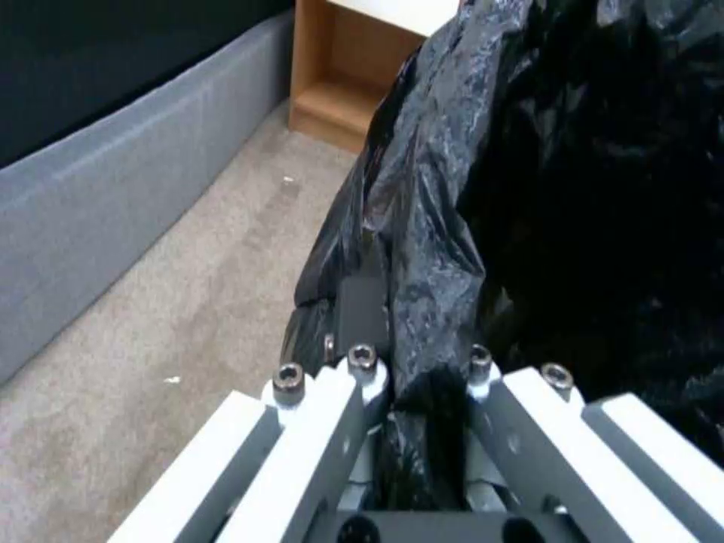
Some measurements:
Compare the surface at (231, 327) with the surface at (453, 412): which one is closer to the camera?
the surface at (453, 412)

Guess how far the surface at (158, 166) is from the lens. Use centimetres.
64.9cm

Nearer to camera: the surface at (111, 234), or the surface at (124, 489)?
the surface at (124, 489)

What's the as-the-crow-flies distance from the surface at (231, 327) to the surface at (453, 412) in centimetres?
57.0cm

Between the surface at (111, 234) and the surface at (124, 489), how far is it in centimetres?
30.0cm

